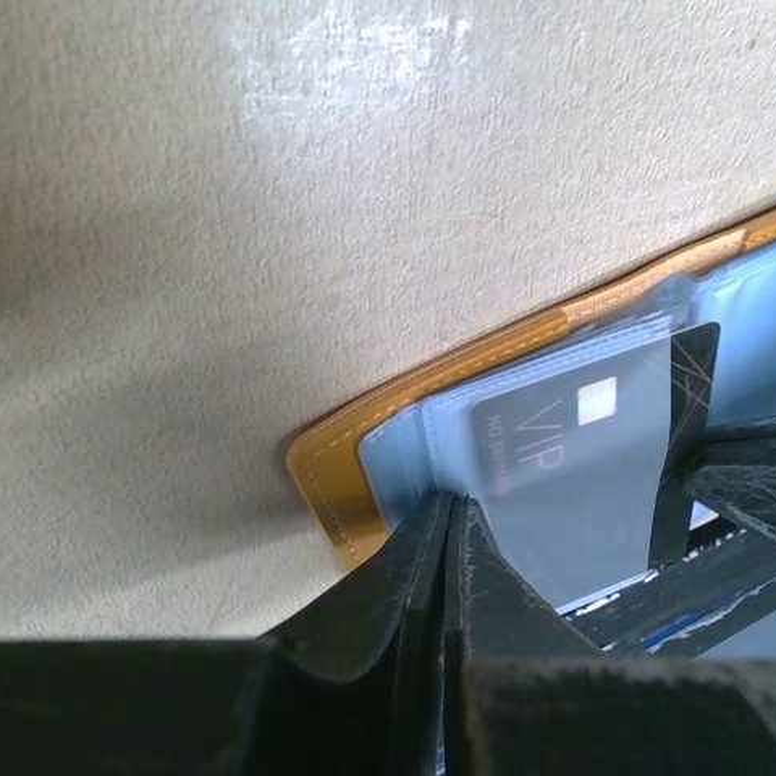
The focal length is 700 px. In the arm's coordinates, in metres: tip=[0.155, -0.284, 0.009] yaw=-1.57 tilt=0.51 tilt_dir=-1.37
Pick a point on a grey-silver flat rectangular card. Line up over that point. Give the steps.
Grey-silver flat rectangular card: at (550, 477)
Spot straight below the gripper: (435, 487)
Error right in the picture ≈ 0.023 m
Error up in the picture ≈ 0.001 m
Picture right, in the arm's axes = (cos(yaw), sin(yaw)) = (cos(-1.57), sin(-1.57)) = (0.001, -1.000)
Picture up, in the arm's axes = (-sin(yaw), cos(yaw)) = (1.000, 0.001)
Move = error right × picture right + error up × picture up = 0.023 × (0.001, -1.000) + 0.001 × (1.000, 0.001) = (0.001, -0.023) m
New position = tip + move = (0.155, -0.284) + (0.001, -0.023) = (0.156, -0.307) m
Length of the move = √(0.001² + (-0.023)²) = 0.023 m
Lined up before the move (within 0.02 m)? 0.023 ≥ 0.02, so no
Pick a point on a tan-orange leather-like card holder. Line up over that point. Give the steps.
Tan-orange leather-like card holder: at (332, 477)
Spot straight below the gripper: (435, 487)
Error right in the picture ≈ -0.022 m
Error up in the picture ≈ 0.021 m
Picture right, in the arm's axes = (cos(yaw), sin(yaw)) = (cos(-1.57), sin(-1.57)) = (0.001, -1.000)
Picture up, in the arm's axes = (-sin(yaw), cos(yaw)) = (1.000, 0.001)
Move = error right × picture right + error up × picture up = -0.022 × (0.001, -1.000) + 0.021 × (1.000, 0.001) = (0.021, 0.022) m
New position = tip + move = (0.155, -0.284) + (0.021, 0.022) = (0.176, -0.262) m
Length of the move = √(0.021² + 0.022²) = 0.030 m
Lined up before the move (within 0.02 m)? 0.030 ≥ 0.02, so no
